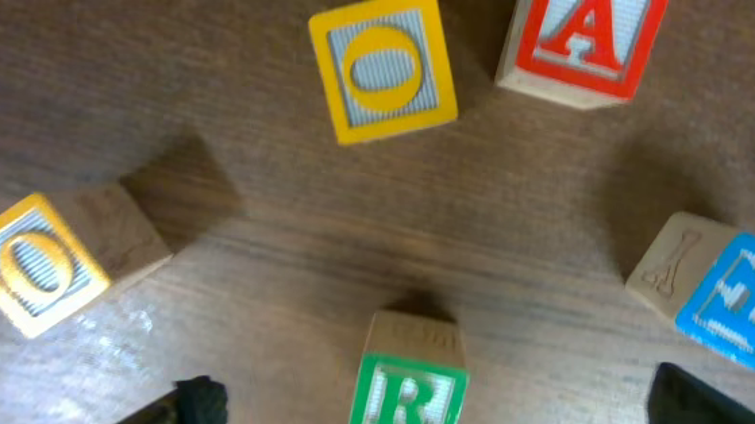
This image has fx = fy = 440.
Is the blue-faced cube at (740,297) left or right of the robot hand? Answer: Right
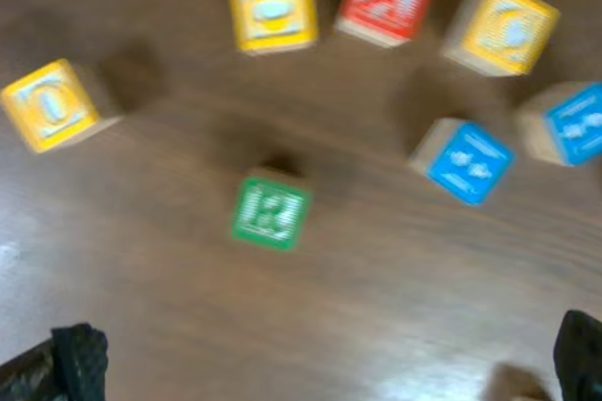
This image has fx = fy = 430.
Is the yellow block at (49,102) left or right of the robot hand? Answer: Left
